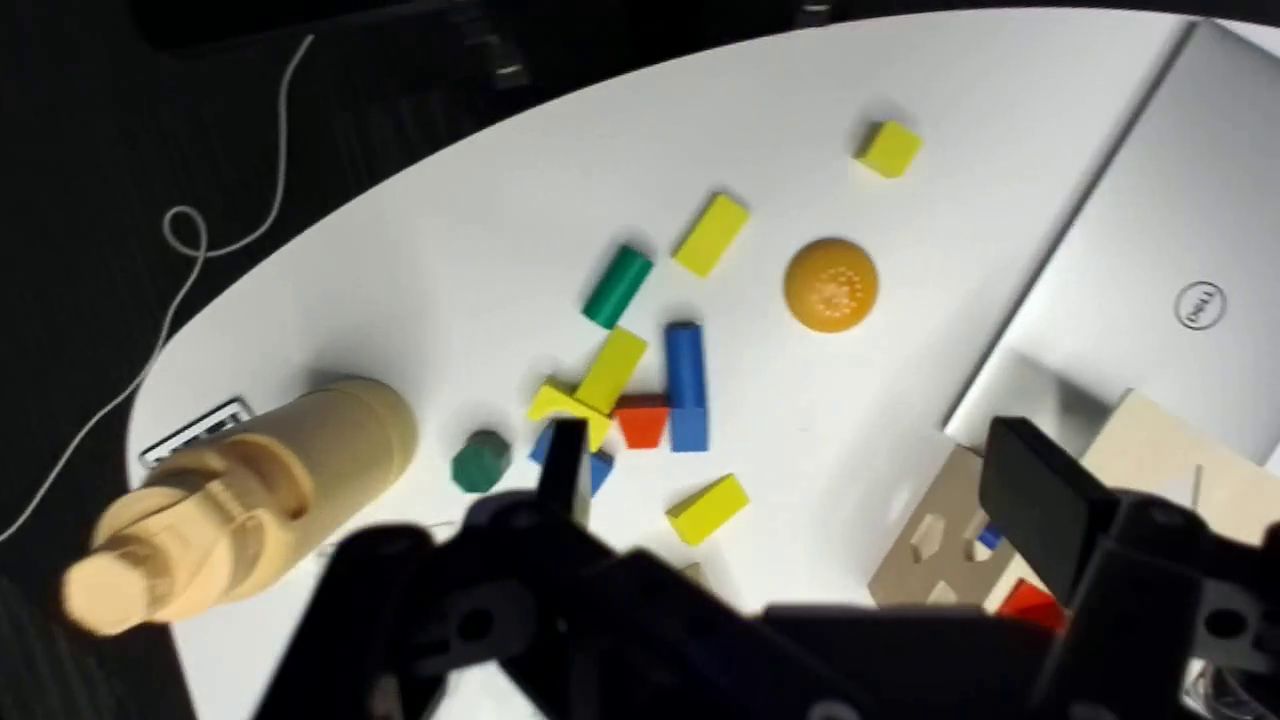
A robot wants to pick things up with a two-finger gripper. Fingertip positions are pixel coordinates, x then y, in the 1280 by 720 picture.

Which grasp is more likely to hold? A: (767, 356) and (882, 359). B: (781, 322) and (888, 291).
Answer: B

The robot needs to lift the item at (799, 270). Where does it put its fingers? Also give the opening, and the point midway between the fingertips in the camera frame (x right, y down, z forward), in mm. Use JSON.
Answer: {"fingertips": [[772, 287], [889, 293]], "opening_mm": 88, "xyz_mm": [141, -55, 555]}

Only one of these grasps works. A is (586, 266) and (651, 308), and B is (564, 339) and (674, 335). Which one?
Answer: A

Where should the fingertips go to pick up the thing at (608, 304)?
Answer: [[590, 270], [648, 304]]

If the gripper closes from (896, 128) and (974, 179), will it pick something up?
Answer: No

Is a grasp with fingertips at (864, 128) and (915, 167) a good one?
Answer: Yes

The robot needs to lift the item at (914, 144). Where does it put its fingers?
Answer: [[857, 132], [915, 172]]

